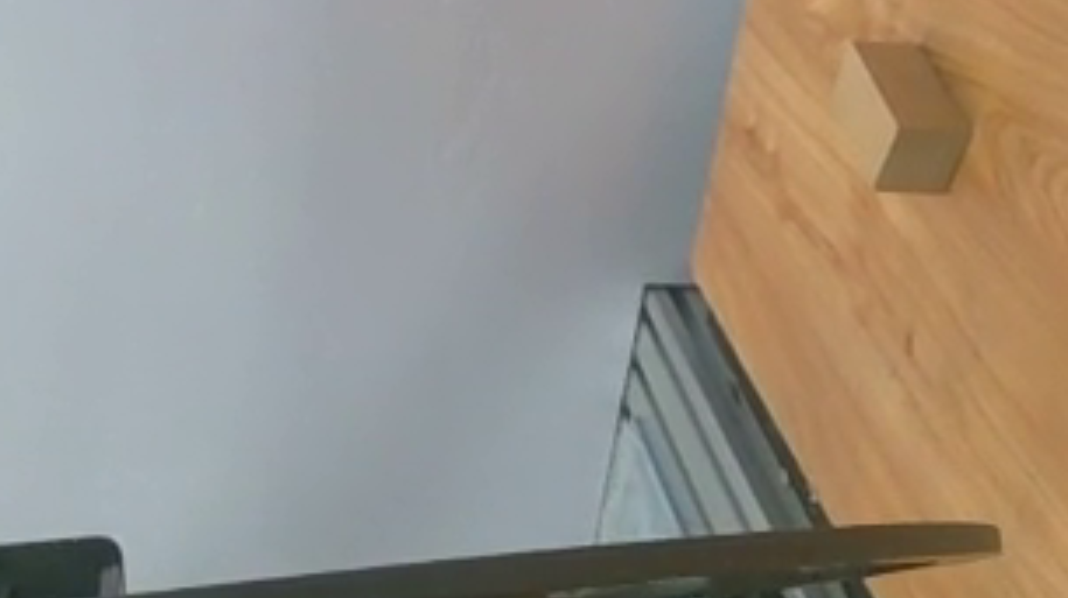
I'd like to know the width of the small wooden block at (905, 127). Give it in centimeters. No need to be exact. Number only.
4

